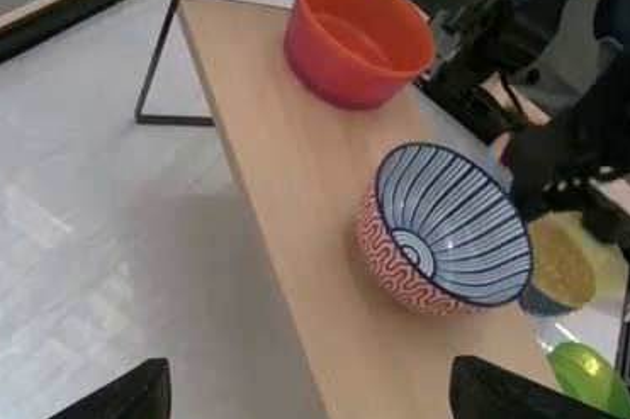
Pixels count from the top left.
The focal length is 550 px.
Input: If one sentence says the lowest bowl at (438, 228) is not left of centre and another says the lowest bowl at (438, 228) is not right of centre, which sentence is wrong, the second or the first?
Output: the second
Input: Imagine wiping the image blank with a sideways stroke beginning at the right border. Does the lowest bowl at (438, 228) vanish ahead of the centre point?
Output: yes
